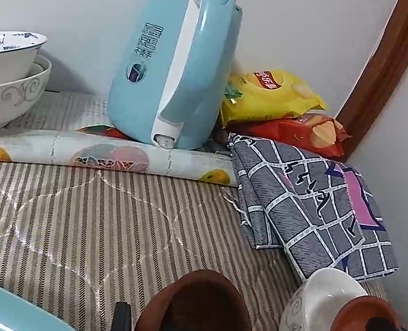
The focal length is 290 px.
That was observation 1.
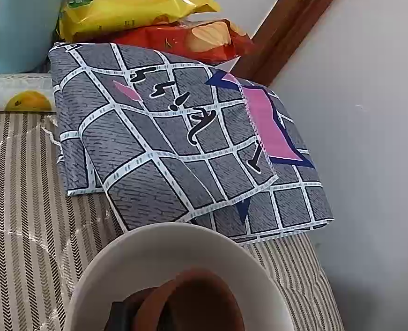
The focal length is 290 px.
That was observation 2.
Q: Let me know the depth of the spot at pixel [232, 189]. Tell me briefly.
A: Around 9.5 inches.
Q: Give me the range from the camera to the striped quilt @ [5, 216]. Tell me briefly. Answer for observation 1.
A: Roughly 8.0 inches from the viewpoint.
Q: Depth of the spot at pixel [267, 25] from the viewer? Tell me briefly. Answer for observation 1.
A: About 17.8 inches from the camera.
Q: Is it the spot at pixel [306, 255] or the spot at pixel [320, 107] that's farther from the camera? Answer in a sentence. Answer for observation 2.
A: My answer is the spot at pixel [320, 107].
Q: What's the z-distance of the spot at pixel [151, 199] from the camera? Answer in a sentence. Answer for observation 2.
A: That's 6.0 inches.
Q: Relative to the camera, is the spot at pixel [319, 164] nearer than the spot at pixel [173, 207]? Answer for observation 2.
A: No.
